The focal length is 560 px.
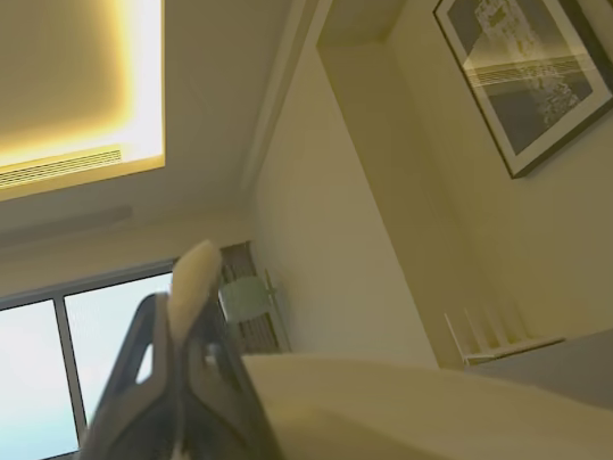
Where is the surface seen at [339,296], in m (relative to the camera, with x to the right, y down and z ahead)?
(0.130, 0.293, 2.553)

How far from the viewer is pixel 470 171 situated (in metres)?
2.099

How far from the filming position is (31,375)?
3152 mm

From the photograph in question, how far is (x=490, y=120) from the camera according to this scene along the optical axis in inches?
77.28

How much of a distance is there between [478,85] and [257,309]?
1867 mm

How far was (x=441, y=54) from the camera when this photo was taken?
7.003 feet

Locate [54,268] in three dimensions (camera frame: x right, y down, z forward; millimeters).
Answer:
(-1505, 236, 3119)

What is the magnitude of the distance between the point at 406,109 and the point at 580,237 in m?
0.751

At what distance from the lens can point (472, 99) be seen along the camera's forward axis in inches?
80.22

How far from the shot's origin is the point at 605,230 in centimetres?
165.3

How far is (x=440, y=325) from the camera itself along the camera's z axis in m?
1.963

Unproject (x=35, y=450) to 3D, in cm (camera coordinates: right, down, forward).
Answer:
(-155.9, 130.4, 299.4)

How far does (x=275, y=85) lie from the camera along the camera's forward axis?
272.3 centimetres

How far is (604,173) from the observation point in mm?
1632
